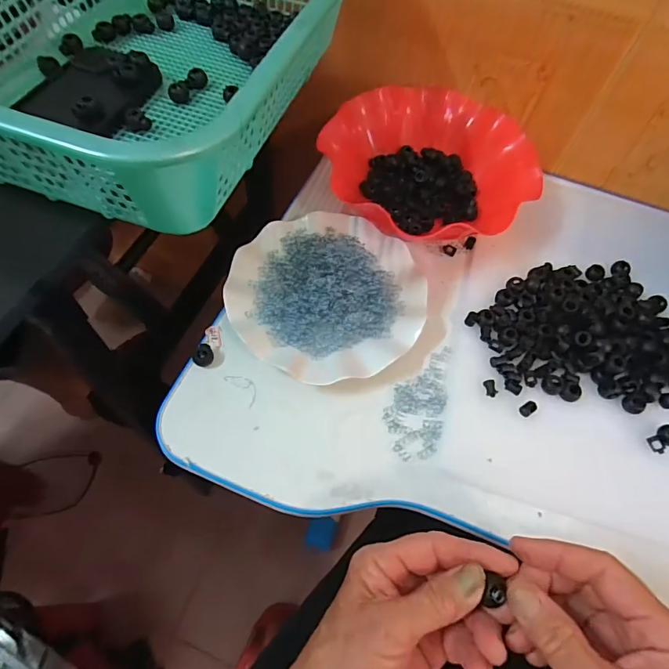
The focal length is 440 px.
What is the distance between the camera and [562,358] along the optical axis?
0.395 m

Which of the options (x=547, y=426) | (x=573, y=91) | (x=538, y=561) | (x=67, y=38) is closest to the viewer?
(x=538, y=561)

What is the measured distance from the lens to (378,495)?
34.5 centimetres

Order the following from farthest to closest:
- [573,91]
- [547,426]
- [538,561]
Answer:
[573,91] → [547,426] → [538,561]

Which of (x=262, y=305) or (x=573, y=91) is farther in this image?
(x=573, y=91)

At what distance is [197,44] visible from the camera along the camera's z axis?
0.449 meters

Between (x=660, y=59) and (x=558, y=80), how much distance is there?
0.089m

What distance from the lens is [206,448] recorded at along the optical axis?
35.2 centimetres

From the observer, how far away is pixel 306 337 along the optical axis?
0.394 m

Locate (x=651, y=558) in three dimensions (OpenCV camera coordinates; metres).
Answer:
(0.246, 0.174, 0.341)

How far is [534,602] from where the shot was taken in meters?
0.231

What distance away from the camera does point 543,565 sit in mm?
244

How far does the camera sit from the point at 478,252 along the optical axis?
470 mm

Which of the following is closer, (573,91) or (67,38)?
(67,38)

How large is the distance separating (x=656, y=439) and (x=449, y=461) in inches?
7.05

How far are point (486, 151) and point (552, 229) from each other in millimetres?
123

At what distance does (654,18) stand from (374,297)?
367 millimetres

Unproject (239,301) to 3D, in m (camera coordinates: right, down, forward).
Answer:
(-0.087, -0.030, 0.402)

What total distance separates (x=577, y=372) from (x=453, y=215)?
210mm

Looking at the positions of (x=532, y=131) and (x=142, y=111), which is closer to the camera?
(x=142, y=111)

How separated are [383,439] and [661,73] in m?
0.453

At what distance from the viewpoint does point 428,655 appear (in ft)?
0.853

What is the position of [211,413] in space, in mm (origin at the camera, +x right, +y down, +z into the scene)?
(-102, 66, 366)
